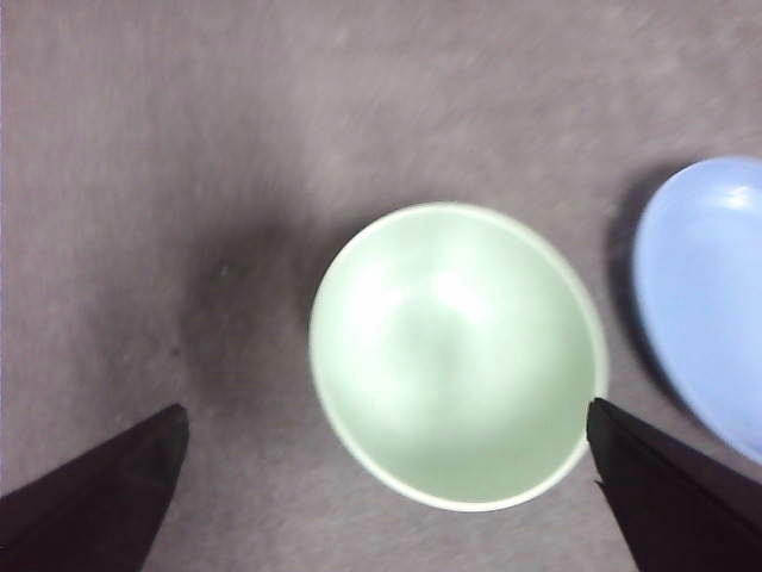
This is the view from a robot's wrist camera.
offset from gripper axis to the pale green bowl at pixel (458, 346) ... Right 3.7 cm; down 6.4 cm.
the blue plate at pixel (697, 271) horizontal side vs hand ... Right.
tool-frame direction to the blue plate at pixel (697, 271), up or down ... Down.
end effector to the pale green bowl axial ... 16.3 cm.
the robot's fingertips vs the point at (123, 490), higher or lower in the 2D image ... Higher.
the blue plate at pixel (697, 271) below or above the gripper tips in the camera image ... Above.
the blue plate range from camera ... 34.5 cm.
